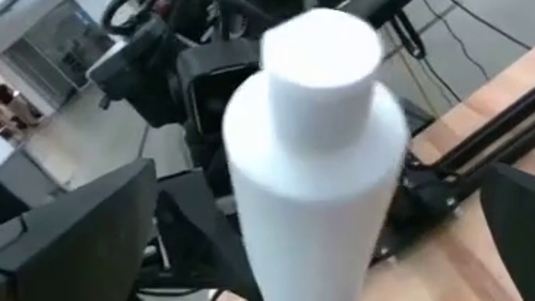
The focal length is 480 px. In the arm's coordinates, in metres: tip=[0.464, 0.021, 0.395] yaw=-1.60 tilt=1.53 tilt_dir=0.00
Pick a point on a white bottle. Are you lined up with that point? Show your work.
White bottle: pixel (316, 135)
Going straight down, the gripper lands at: (322, 180)
Gap right in the image ≈ 0.005 m
Gap up in the image ≈ 0.002 m
Image right, in the arm's axes = (cos(yaw), sin(yaw)) = (cos(-1.60), sin(-1.60)) = (-0.029, -1.000)
Image up, in the arm's axes = (-sin(yaw), cos(yaw)) = (1.000, -0.029)
Move = gap right × image right + gap up × image up = 0.005 × (-0.029, -1.000) + 0.002 × (1.000, -0.029) = (0.002, -0.005) m
Goal = tip + move = (0.464, 0.021) + (0.002, -0.005) = (0.466, 0.016) m
Distance to move = √(0.002² + (-0.005)²) = 0.005 m
Lined up (within 0.02 m)? 0.005 < 0.02, so yes
